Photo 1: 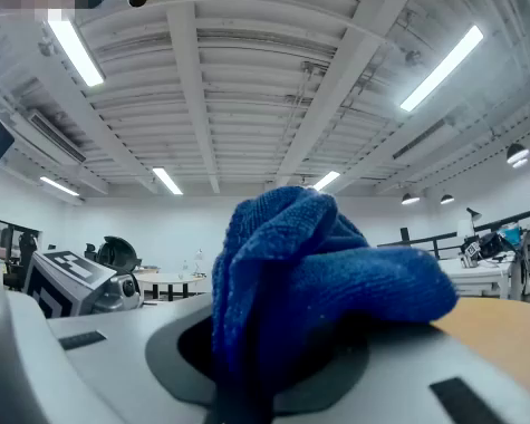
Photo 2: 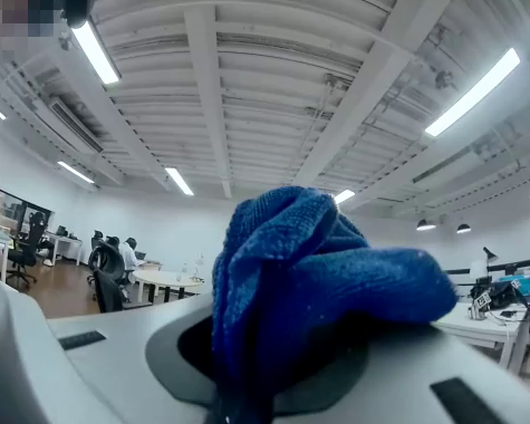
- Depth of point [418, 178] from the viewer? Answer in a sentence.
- The camera is separated from point [418, 178] by 2.48 metres.
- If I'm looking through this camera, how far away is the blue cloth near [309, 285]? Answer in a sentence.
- The image puts the blue cloth near [309, 285] at a depth of 0.07 metres.
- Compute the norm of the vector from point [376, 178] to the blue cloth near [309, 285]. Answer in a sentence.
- Point [376, 178] and the blue cloth near [309, 285] sit about 4.01 metres from each other.
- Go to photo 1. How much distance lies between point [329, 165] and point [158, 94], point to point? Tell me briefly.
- Straight-line distance, point [329, 165] to point [158, 94]: 3.49 metres.
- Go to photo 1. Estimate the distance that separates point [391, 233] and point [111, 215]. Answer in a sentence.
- From point [391, 233] to point [111, 215] it is 7.37 metres.
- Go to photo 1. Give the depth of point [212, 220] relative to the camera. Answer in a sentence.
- By my estimate, point [212, 220] is 3.79 metres from the camera.
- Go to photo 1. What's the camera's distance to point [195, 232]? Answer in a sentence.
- The z-distance from the camera to point [195, 232] is 3.65 metres.
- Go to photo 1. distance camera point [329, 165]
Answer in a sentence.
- Point [329, 165] has a depth from the camera of 3.61 metres.
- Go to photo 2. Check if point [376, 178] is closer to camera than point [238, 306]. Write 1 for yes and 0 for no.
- 0
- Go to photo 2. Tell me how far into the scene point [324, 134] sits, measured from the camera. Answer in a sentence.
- In camera coordinates, point [324, 134] has a depth of 2.11 metres.
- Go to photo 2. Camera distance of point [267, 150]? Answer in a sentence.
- Looking through the camera, point [267, 150] is about 2.70 metres away.
